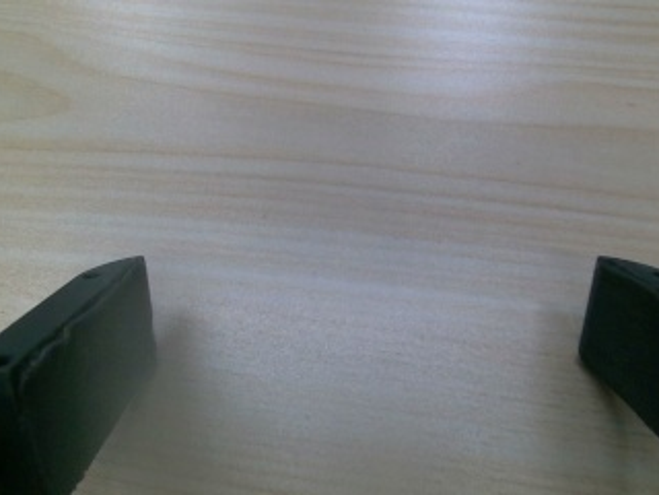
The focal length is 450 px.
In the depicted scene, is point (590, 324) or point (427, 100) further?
point (427, 100)

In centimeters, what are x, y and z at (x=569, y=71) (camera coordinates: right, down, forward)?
(7.4, -5.5, 13.8)

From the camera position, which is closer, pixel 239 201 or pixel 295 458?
pixel 295 458

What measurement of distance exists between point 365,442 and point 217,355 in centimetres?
3.7

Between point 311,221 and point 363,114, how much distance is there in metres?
0.04

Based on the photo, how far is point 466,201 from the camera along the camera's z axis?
118 mm

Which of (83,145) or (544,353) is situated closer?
(544,353)

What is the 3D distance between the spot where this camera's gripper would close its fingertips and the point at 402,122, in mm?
47

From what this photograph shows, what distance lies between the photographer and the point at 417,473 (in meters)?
0.09

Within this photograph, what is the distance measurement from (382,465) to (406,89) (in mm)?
102

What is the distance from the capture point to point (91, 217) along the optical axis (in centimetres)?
11.4

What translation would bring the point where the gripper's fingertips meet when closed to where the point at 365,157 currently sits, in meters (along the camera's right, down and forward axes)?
(0.002, -0.031, 0.011)

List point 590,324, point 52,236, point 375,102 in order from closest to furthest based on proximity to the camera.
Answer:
point 590,324
point 52,236
point 375,102

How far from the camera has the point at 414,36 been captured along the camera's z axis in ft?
0.47

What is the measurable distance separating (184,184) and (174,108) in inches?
1.08

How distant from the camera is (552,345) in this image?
10.2 cm

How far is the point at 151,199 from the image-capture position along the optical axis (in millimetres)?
117

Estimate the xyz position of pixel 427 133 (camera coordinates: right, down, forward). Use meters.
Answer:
(0.028, -0.032, 0.127)

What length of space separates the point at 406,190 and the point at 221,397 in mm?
68

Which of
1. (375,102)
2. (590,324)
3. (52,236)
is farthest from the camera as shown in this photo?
(375,102)

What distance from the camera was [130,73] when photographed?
0.14 metres

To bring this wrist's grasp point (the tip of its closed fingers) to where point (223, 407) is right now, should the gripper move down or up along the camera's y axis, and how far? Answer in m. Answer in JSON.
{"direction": "down", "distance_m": 0.028}

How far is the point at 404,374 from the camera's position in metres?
0.10

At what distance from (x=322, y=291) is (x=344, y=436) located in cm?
3.2

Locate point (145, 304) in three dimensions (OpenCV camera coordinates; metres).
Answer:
(-0.034, 0.010, 0.082)

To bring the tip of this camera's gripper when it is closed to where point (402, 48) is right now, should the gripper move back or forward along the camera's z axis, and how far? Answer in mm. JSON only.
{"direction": "forward", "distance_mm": 29}

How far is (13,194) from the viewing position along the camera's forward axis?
11.7 cm
